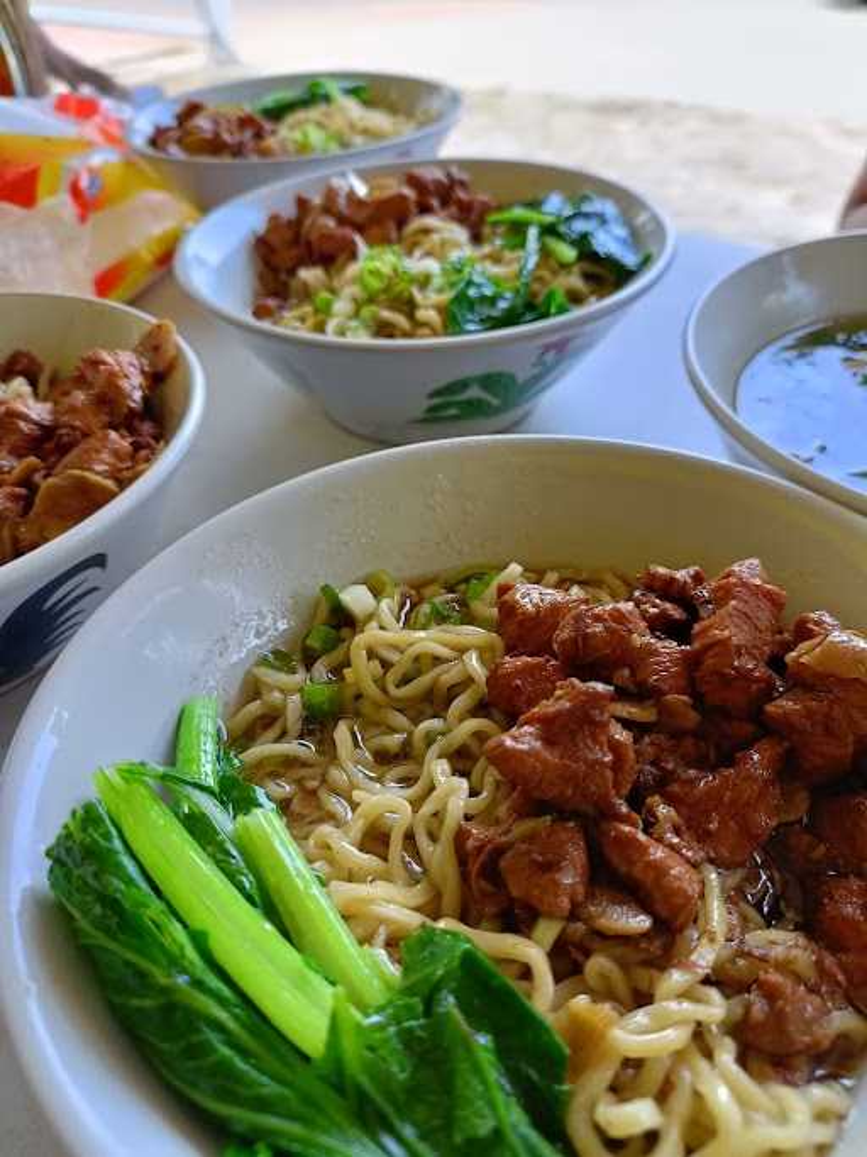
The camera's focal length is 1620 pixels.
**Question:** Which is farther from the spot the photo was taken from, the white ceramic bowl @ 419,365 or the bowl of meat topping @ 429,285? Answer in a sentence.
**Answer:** From the camera's viewpoint, the farther of the white ceramic bowl @ 419,365 and the bowl of meat topping @ 429,285 is the bowl of meat topping.

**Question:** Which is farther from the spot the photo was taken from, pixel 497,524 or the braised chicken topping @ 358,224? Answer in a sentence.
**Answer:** From the camera's viewpoint, the farther of pixel 497,524 and the braised chicken topping @ 358,224 is the braised chicken topping @ 358,224.

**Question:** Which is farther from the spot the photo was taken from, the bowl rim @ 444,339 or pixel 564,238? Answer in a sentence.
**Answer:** From the camera's viewpoint, the farther of the bowl rim @ 444,339 and pixel 564,238 is pixel 564,238.

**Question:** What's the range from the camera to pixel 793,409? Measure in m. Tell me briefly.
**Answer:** The distance between the lens and pixel 793,409 is 0.541 metres.

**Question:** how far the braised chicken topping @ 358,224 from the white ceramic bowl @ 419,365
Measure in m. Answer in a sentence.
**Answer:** The distance from the braised chicken topping @ 358,224 to the white ceramic bowl @ 419,365 is 0.156 metres.

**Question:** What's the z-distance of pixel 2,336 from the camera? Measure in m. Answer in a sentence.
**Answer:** The distance between the camera and pixel 2,336 comes out to 0.591 metres.

